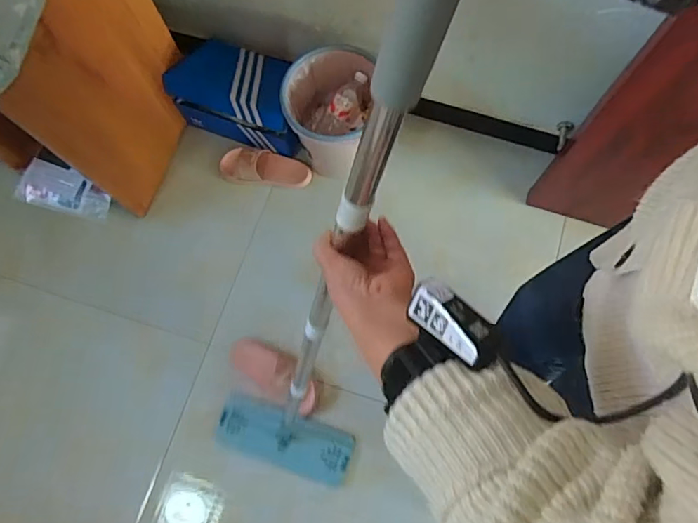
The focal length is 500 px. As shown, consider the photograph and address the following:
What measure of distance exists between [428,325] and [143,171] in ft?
3.77

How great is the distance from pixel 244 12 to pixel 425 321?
1231 mm

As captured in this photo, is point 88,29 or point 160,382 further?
point 160,382

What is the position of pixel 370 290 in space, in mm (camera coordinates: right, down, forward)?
(18, 24, 420)

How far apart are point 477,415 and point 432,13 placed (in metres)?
0.23

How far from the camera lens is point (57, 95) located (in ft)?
3.15

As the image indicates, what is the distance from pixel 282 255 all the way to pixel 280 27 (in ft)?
2.04

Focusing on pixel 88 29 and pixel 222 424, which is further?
pixel 222 424

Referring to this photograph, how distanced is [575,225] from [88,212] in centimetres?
126.3

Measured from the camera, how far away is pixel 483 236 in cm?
135.2

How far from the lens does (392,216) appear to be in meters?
1.35

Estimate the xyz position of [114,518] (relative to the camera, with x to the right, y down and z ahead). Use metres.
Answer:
(-0.579, 0.634, 1.282)

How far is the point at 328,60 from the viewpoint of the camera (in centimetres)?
120.5

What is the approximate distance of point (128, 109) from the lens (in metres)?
1.18

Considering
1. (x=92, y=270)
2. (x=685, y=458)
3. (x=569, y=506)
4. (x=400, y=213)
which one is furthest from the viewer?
(x=92, y=270)

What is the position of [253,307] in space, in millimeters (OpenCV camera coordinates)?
(-255, 121, 1356)

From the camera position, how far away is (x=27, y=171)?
1277 mm

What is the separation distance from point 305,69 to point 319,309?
77.7cm

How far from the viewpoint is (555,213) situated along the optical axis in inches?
52.75

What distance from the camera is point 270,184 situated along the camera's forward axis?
4.553ft

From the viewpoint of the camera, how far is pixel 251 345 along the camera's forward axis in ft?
4.06

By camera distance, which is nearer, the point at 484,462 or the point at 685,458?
the point at 685,458

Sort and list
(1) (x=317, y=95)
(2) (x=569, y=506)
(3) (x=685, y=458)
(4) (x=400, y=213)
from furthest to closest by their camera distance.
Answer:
(4) (x=400, y=213)
(1) (x=317, y=95)
(2) (x=569, y=506)
(3) (x=685, y=458)
